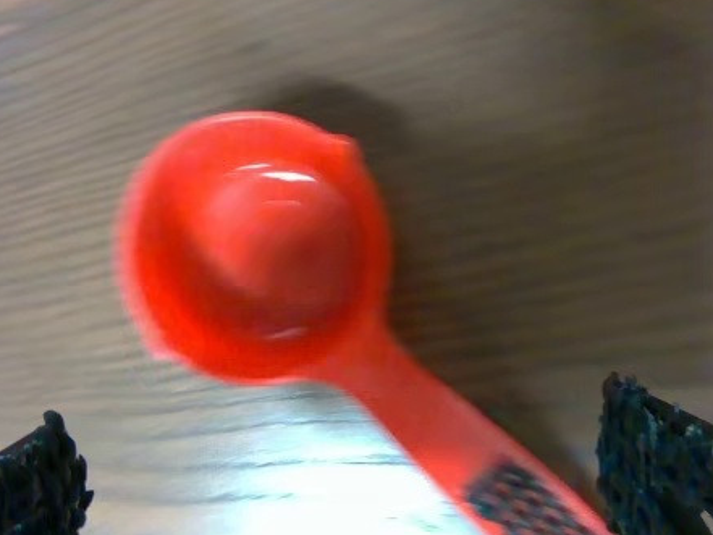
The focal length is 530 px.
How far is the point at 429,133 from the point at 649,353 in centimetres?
8.0

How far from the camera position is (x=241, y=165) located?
0.142m

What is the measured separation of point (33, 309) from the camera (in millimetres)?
169

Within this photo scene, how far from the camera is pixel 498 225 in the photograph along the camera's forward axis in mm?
143

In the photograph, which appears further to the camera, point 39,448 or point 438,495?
point 438,495

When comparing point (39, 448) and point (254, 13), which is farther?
point (254, 13)

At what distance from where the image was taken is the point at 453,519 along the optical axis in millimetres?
142

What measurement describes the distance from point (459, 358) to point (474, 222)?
3.7cm

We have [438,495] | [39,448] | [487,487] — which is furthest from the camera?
[438,495]

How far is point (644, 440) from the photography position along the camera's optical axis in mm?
83

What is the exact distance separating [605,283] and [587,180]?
0.089 ft

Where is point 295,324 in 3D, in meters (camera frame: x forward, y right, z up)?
(0.148, -0.018, -0.016)

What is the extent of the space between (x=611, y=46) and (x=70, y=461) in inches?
6.25

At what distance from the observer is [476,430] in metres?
0.125

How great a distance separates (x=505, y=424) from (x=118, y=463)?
0.117m

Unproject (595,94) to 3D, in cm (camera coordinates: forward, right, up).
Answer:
(14.1, 6.2, 4.5)

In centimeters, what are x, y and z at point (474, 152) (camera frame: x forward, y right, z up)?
(14.6, 3.2, 3.1)

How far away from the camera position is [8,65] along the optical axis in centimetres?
17.6

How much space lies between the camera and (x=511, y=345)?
141mm

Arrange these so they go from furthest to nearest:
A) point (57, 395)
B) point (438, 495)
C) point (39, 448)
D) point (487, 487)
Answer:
point (57, 395) → point (438, 495) → point (487, 487) → point (39, 448)

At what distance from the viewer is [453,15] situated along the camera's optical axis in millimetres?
149

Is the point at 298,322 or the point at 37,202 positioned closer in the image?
the point at 298,322

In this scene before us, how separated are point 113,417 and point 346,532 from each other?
8.0 centimetres
